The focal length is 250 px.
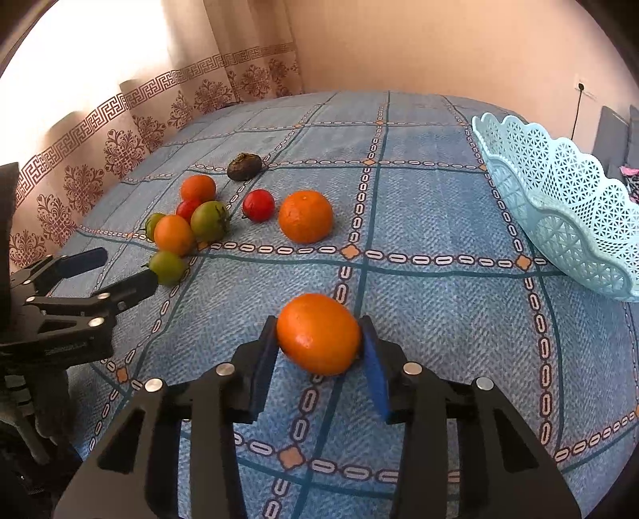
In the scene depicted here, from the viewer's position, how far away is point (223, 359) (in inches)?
4.97

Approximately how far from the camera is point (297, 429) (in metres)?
0.10

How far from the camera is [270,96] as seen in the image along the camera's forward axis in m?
0.78

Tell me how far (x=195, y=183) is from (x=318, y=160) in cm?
13.4

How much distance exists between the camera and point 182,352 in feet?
0.43

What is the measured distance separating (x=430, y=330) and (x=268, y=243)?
0.13 m

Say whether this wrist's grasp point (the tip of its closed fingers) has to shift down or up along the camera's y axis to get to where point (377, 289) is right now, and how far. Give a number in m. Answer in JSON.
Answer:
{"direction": "up", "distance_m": 0.020}

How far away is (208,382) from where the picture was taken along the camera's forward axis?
6.8 centimetres

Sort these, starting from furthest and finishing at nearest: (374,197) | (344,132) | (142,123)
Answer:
(142,123), (344,132), (374,197)

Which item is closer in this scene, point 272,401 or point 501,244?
point 272,401

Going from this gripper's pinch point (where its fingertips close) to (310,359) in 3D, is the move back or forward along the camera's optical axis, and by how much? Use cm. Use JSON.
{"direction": "back", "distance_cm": 3.0}

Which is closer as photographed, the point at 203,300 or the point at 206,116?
the point at 203,300

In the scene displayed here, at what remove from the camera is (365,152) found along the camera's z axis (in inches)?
10.00

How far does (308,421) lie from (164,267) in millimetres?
147

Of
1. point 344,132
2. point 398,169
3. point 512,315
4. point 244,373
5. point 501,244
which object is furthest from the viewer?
point 344,132

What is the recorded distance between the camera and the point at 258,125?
375 millimetres

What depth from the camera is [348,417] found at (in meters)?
0.10

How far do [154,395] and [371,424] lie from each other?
9.3 cm

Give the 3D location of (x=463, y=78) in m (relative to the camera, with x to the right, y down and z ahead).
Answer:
(0.674, -0.844, 0.738)

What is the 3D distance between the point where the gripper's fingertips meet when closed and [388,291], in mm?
47

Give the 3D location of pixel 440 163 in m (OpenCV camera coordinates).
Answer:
(0.130, -0.104, 0.219)

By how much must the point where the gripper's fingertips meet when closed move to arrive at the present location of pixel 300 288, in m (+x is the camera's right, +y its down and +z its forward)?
(-0.011, -0.020, 0.023)

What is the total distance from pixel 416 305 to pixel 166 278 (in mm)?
176

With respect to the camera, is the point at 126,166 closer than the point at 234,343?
No

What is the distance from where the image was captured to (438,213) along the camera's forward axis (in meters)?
0.17

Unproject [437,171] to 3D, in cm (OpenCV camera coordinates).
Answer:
(12.0, -9.0, 21.0)

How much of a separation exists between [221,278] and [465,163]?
26.0 cm
